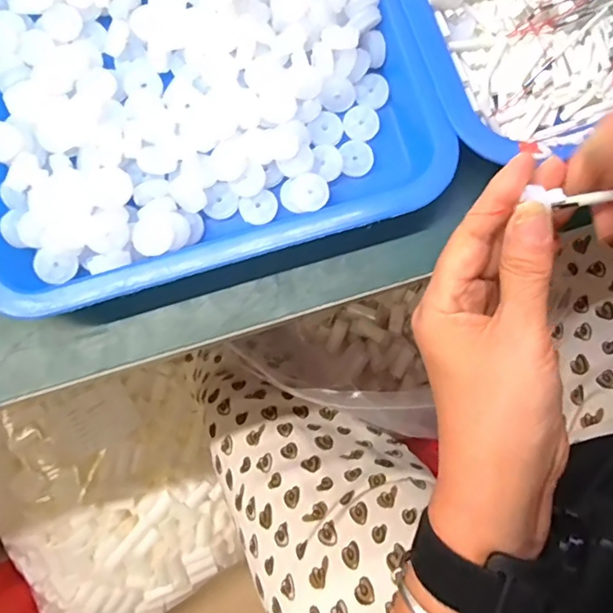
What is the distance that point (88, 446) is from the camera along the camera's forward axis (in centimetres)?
85.0

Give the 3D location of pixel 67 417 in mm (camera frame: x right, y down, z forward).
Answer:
(-334, 152, 842)

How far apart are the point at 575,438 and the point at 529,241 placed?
30.5cm

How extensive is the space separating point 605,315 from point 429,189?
300 millimetres

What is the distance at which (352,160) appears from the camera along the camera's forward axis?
0.306 metres

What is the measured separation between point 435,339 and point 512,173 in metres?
0.081

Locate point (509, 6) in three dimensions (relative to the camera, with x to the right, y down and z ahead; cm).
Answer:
(12.2, -18.0, 29.5)

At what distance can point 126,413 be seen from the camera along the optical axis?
85.3cm

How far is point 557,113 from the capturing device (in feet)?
0.981

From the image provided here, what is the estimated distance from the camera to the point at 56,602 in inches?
34.76

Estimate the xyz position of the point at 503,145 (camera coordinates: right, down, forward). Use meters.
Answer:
(0.106, -0.086, 0.273)

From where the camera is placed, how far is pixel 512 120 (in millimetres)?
297

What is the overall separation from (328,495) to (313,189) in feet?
1.023

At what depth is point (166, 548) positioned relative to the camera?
2.868 ft

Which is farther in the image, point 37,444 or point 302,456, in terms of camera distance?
point 37,444

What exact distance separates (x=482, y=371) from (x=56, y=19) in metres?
0.321

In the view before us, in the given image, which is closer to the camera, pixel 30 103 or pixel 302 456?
pixel 30 103

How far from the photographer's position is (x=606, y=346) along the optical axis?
46.0 cm

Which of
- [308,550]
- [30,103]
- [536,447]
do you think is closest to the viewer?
[536,447]

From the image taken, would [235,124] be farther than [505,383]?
Yes

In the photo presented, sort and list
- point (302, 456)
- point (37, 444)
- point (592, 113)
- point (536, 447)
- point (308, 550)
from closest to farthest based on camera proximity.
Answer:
point (536, 447)
point (592, 113)
point (308, 550)
point (302, 456)
point (37, 444)

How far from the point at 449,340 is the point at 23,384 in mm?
240

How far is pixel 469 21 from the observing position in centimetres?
29.4
